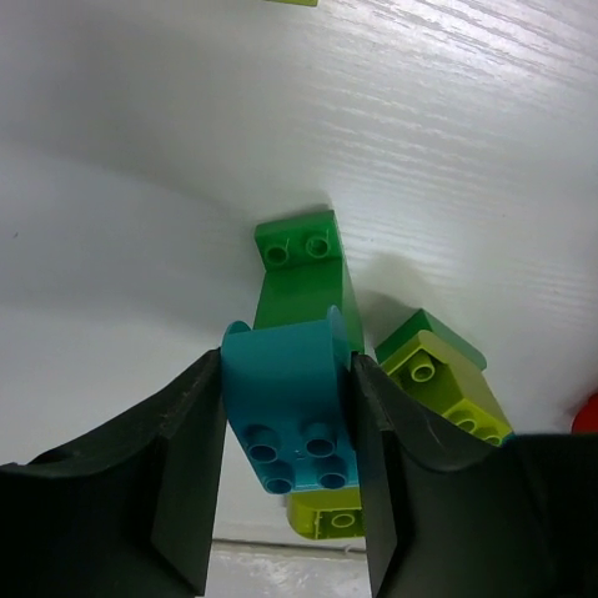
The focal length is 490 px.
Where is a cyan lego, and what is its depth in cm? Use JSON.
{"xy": [284, 373], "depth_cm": 12.7}
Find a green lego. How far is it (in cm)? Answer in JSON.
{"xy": [422, 321], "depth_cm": 21.9}
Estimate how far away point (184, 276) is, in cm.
20.2
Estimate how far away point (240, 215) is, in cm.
18.9
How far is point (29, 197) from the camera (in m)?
0.177
